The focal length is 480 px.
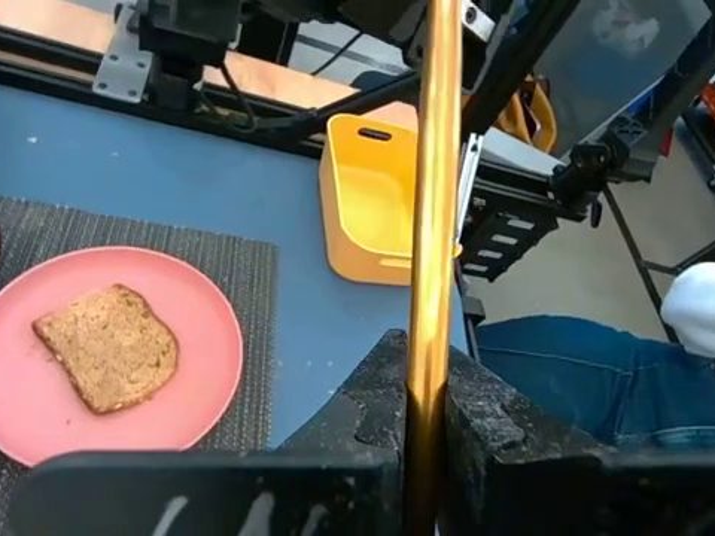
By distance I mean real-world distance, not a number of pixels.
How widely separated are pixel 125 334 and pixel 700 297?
63.4cm

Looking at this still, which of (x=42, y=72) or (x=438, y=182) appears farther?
(x=42, y=72)

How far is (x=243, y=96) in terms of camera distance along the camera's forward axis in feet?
2.046

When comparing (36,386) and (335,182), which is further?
(335,182)

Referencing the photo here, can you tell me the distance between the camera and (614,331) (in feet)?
2.380

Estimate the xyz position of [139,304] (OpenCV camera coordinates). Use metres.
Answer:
(-0.190, 0.032, 0.425)

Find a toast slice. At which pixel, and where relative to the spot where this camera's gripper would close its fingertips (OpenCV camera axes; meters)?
(105, 347), offset (-0.220, 0.045, 0.289)

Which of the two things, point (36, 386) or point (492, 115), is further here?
point (492, 115)

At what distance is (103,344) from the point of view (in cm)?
39.9

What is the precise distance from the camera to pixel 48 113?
0.520 meters

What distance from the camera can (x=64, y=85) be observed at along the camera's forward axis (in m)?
0.531

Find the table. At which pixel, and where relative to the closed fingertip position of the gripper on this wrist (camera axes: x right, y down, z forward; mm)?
(300, 320), offset (-71, 34, 386)

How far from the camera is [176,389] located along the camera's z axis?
405mm

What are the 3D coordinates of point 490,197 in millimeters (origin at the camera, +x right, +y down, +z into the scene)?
(206, -109, 738)

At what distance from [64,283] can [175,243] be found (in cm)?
10.9

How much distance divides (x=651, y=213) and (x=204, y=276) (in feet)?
8.811

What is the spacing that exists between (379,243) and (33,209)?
354mm

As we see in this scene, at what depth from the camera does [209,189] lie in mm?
544

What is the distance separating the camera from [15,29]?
1.807ft
